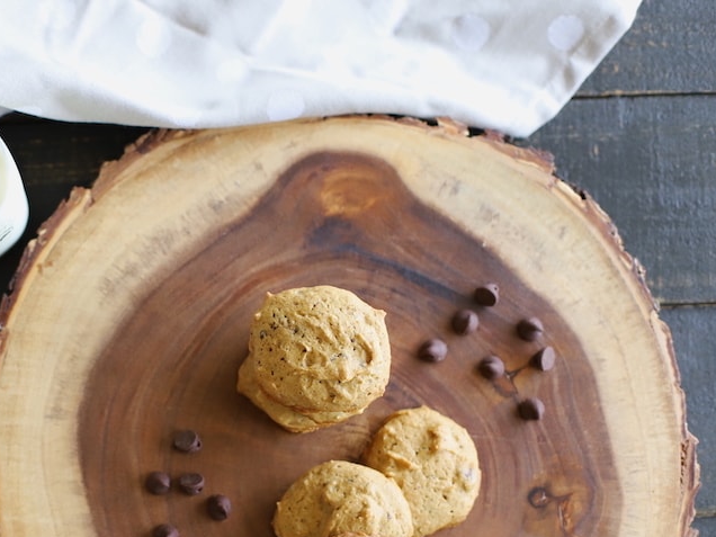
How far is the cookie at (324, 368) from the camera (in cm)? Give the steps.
Edges: (238, 371), (390, 370)
True size: about 6.0 cm
Apparent size = sqrt((390 - 238)^2 + (371 - 370)^2) = 152 px
Focal length: about 1490 px
Distance from the camera = focal length * true size / apparent size = 1490 * 6.0 / 152 = 58.8 cm
